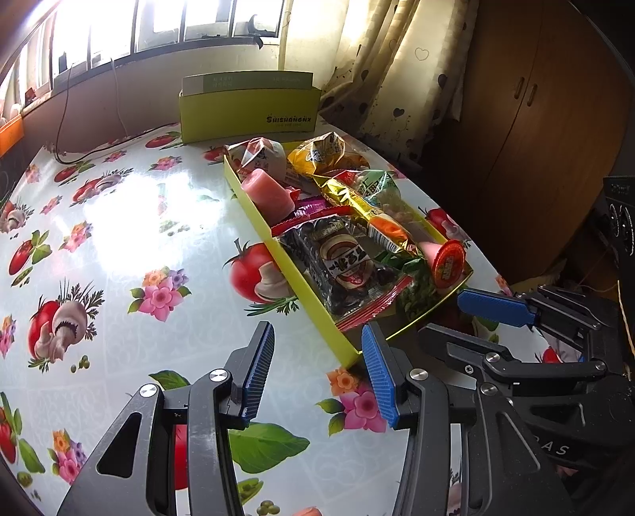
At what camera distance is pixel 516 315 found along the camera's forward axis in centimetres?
11.5

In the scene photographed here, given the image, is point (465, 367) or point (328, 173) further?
point (328, 173)

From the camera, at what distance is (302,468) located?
4.44 inches

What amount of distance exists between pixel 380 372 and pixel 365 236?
116mm

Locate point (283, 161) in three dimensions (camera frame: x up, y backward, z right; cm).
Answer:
(11.1, -23.9, -3.4)

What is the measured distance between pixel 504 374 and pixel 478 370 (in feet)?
0.056

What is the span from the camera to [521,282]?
681mm

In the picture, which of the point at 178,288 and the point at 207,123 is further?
the point at 207,123

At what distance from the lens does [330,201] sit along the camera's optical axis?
21.5 cm

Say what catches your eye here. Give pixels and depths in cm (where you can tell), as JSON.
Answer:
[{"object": "black packet", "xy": [341, 258], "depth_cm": 17.2}, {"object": "pink jelly cup", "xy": [266, 191], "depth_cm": 20.1}, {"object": "shallow yellow-green tray", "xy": [302, 286], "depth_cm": 17.2}, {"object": "taller yellow-green box", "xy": [250, 111], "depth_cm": 37.4}, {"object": "cable", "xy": [60, 131]}, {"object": "red-lidded jelly cup", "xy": [449, 264], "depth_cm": 19.7}]

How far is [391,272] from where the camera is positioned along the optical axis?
171 millimetres

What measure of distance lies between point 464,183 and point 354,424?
3.206 ft

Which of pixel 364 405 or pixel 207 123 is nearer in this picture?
pixel 364 405

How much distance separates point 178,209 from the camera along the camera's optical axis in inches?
9.53

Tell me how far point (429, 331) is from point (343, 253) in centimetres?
8.0

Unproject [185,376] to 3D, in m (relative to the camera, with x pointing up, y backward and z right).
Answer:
(-0.075, -0.138, -0.089)

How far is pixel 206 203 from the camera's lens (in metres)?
0.255

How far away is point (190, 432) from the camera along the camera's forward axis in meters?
0.050
